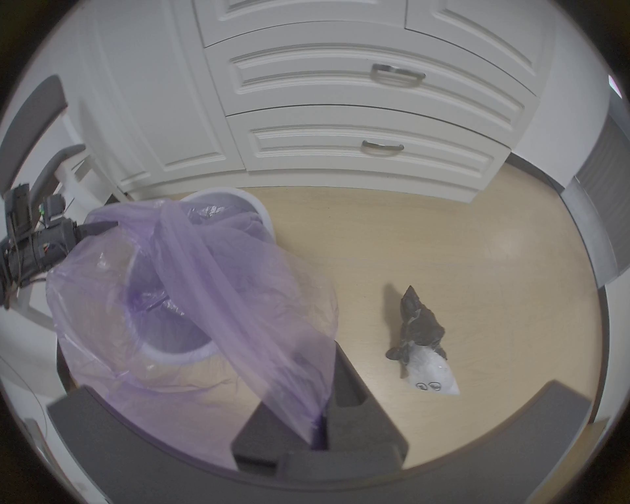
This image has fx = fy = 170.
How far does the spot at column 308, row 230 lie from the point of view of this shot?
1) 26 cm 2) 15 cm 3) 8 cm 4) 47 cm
4
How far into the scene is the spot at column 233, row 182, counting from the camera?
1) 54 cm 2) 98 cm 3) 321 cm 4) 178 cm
1
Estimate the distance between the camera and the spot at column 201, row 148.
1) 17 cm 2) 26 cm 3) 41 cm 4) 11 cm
3
